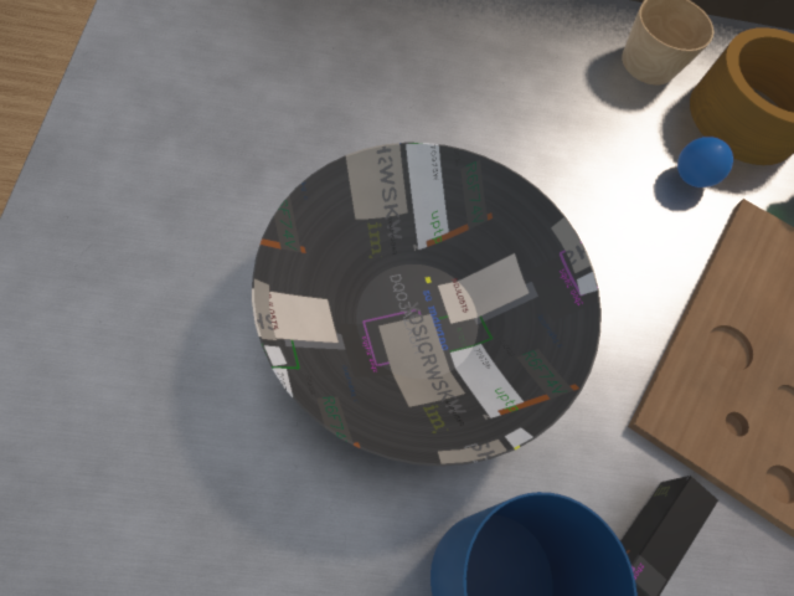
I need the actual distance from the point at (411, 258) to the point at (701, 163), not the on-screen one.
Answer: 0.222 m.
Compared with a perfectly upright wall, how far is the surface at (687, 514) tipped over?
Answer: 90 deg.
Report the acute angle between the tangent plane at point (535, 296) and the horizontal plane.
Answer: 41 deg.
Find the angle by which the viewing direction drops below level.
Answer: 65 deg.
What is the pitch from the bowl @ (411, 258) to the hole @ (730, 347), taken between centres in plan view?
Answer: 0.206 m.
